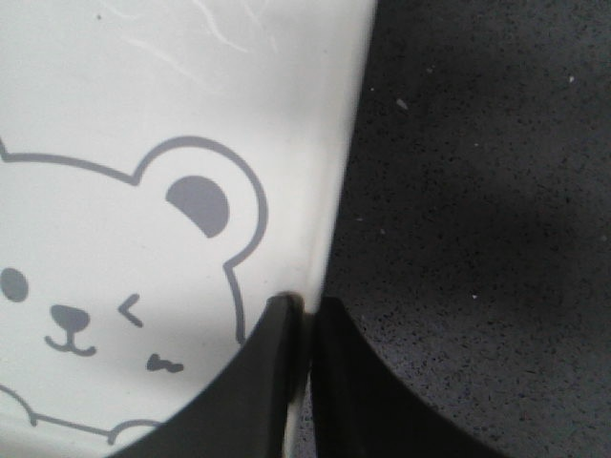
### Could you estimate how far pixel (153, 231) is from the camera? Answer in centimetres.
13.2 cm

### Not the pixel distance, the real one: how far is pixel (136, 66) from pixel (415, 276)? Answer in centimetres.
18.8 cm

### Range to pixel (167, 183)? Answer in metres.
0.129 m

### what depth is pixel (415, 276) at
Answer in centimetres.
26.1 cm

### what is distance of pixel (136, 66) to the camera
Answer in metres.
0.124 m

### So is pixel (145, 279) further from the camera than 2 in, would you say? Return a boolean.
true

